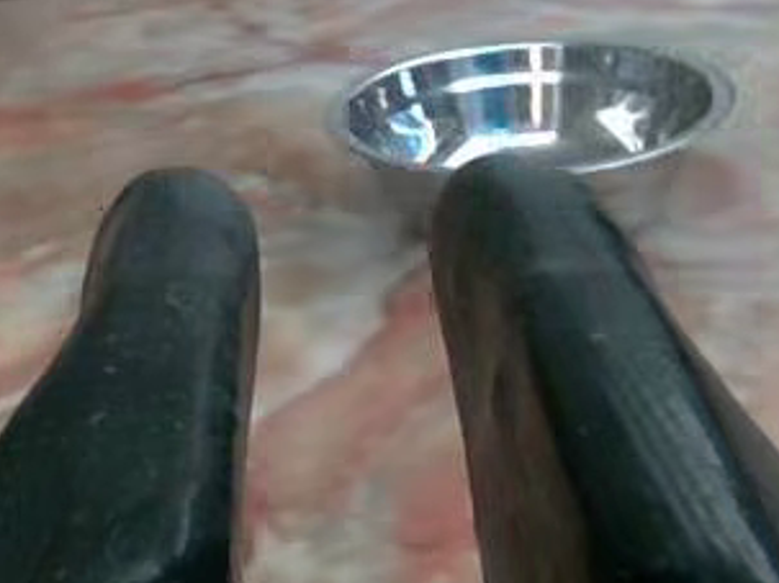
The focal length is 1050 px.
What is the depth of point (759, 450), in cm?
6.4
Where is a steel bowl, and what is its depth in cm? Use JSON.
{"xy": [536, 104], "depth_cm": 42.4}
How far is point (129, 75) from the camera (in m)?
0.66
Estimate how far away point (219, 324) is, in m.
0.08
